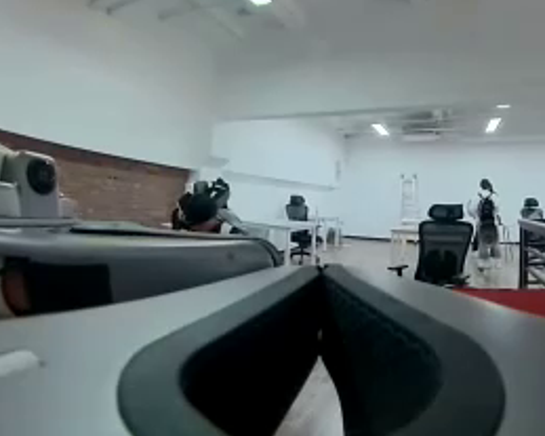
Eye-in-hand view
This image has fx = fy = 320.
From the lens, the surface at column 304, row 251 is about 221.4 in away.
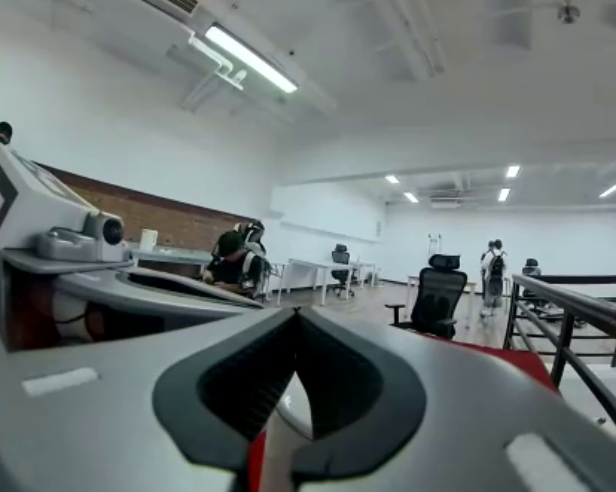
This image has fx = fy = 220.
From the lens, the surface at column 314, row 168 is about 126.8 in away.
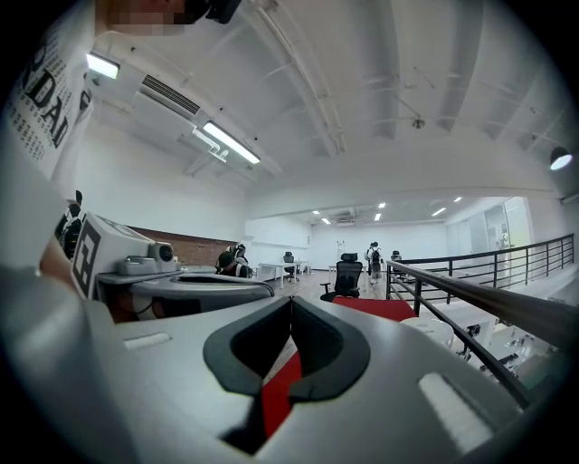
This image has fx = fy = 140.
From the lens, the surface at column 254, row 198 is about 146.3 in away.
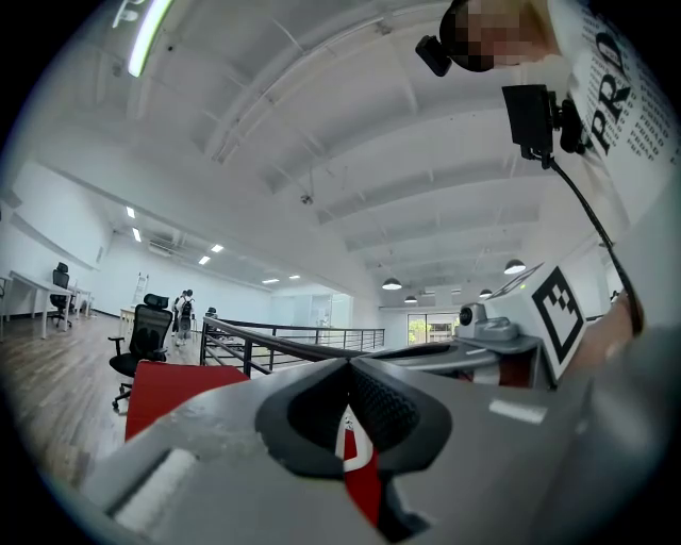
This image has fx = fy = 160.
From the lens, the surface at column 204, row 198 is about 69.2 in away.
